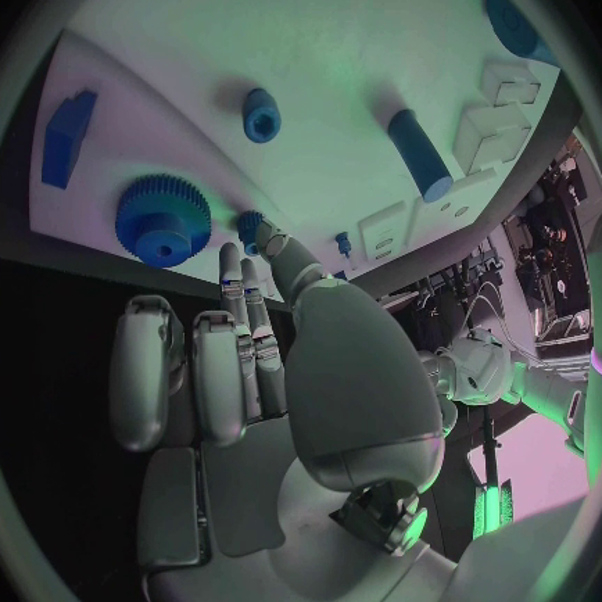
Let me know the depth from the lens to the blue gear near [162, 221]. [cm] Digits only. 8.2
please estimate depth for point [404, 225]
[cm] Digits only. 20.3
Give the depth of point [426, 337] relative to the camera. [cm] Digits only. 197.2
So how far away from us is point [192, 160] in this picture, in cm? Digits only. 7.8
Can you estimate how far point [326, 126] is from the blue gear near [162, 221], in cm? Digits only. 9.5
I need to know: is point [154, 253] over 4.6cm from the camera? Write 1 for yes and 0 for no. 1
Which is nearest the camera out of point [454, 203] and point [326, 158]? point [326, 158]
